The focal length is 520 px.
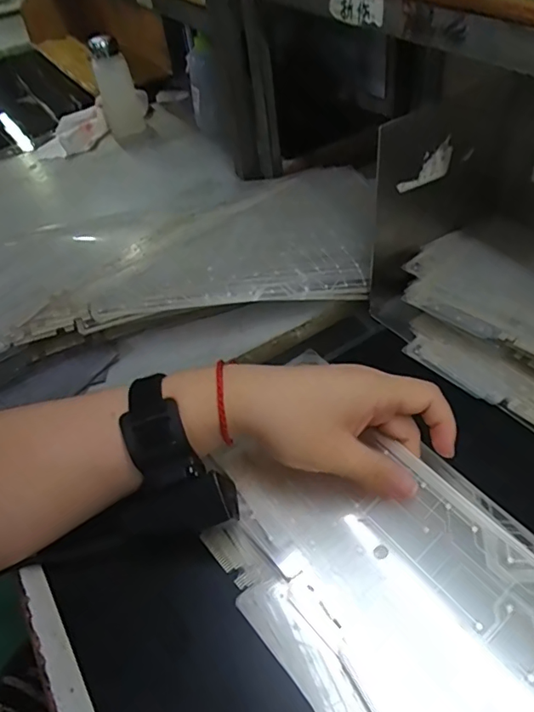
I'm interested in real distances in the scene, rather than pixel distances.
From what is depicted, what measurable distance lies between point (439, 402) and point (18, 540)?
0.28 metres

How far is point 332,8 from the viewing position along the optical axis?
1.306 feet

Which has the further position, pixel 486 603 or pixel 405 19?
pixel 405 19

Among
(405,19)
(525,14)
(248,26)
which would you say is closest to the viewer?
(525,14)

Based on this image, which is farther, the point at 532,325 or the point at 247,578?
the point at 532,325

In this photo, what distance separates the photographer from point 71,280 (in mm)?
440

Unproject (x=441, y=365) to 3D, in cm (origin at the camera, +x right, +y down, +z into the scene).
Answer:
(14.2, 0.8, 42.2)

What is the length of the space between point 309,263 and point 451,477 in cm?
22.1

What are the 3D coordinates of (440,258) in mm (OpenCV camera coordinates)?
(153, -86, 457)

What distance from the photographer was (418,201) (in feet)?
1.44

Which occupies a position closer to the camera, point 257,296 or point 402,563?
point 402,563

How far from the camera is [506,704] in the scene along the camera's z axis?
0.26 meters

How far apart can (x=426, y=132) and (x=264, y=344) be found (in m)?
0.22

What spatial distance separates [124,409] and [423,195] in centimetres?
30.2

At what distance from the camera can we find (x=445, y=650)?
0.907 feet

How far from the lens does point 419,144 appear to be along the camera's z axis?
1.306ft

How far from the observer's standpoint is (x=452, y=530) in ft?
1.00

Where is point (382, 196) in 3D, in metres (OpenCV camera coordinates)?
(0.091, -0.125, 0.408)

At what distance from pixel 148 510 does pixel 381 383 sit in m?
0.17

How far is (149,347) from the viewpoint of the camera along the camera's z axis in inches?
18.61

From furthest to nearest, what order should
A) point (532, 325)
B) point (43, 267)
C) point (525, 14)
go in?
1. point (43, 267)
2. point (532, 325)
3. point (525, 14)

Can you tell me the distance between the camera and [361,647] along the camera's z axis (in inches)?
11.33

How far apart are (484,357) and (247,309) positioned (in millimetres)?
215
